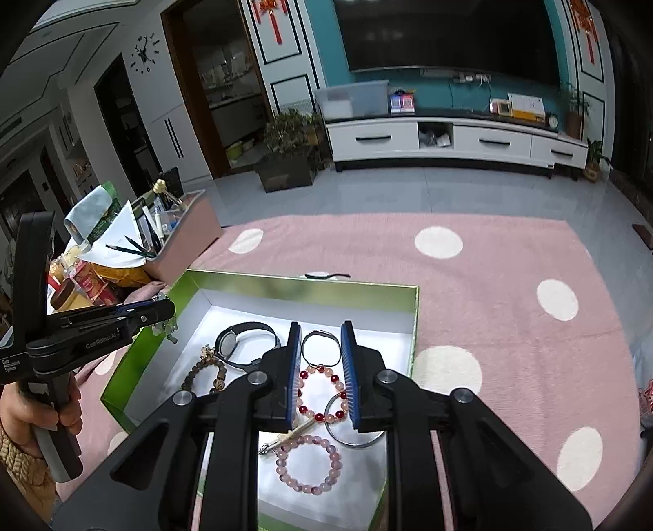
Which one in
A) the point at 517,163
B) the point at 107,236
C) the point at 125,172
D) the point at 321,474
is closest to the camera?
the point at 321,474

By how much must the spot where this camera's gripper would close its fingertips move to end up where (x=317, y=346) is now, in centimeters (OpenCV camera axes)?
(-0.7, 5.0, 12.7)

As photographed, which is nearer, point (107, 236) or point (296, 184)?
point (107, 236)

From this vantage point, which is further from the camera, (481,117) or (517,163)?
(517,163)

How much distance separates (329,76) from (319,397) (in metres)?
2.00

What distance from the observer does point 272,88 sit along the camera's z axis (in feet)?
5.34

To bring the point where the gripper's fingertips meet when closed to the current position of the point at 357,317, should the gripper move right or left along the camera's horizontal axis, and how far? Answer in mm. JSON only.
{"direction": "right", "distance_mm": 33}

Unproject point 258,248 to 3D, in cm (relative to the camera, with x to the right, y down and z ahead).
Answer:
(-11.1, -2.8, 41.8)

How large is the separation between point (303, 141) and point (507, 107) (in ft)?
5.22

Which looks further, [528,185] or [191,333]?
[528,185]

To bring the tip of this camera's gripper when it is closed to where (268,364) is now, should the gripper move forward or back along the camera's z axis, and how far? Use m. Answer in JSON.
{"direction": "back", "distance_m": 0.042}

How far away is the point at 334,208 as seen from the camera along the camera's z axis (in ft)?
4.54

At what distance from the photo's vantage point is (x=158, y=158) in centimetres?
238.4

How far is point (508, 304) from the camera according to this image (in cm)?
23.2

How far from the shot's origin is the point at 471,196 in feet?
3.98

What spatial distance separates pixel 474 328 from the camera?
22.6 cm

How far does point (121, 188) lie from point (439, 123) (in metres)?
3.88

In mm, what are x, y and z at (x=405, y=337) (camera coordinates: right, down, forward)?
(84, 73, 239)

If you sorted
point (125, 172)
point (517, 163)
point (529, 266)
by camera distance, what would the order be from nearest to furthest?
point (529, 266), point (517, 163), point (125, 172)

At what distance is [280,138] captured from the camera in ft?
5.58

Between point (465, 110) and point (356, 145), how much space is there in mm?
893

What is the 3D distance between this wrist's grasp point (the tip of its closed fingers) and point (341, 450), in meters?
0.13

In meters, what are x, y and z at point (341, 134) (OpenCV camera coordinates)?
(0.124, -0.872, 1.511)

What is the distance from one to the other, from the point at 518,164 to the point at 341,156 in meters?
1.30

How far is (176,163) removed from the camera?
2.39 metres

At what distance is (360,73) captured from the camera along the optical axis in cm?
142.0

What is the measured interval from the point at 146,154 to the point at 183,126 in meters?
1.56
